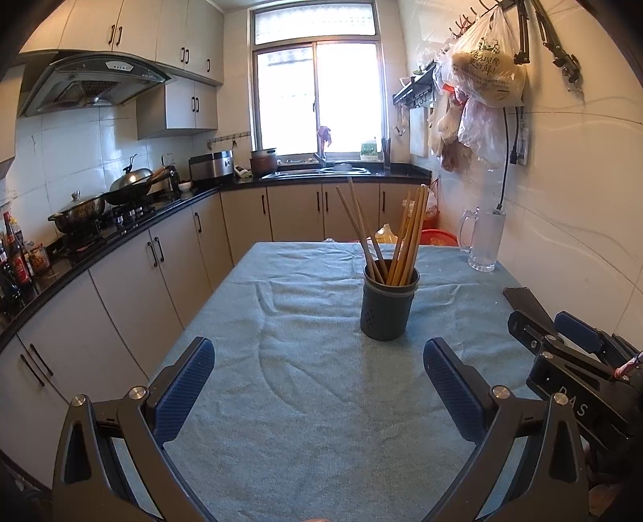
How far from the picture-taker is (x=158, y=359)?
966 mm

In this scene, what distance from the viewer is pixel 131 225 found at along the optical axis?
86.4 centimetres

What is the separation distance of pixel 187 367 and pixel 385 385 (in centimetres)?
26.5

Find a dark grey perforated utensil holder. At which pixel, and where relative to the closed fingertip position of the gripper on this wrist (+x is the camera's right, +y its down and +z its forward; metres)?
(387,305), offset (0.091, 0.016, 0.192)

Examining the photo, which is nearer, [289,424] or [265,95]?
[289,424]

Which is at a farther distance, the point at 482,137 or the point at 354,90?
the point at 354,90

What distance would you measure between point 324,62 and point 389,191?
4.430 ft

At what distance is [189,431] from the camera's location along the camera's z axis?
21.3cm

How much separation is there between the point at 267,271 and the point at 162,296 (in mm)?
822

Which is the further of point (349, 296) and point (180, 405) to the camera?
point (349, 296)

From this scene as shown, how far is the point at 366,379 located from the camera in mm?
295

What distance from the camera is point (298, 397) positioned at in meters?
0.27

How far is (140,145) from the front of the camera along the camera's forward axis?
4.159ft

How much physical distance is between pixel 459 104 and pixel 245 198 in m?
1.39

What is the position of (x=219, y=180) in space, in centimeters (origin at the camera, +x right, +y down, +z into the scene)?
(-71.1, -61.7, 157.0)

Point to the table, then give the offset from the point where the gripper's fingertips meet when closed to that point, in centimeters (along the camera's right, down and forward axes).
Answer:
(305,400), offset (-1.7, 12.6, 13.8)

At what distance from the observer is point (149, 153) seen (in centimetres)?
137.7

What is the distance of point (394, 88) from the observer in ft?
5.15

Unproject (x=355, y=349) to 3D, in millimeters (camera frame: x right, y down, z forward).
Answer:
(51, 119, 345)

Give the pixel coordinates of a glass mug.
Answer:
(484,238)
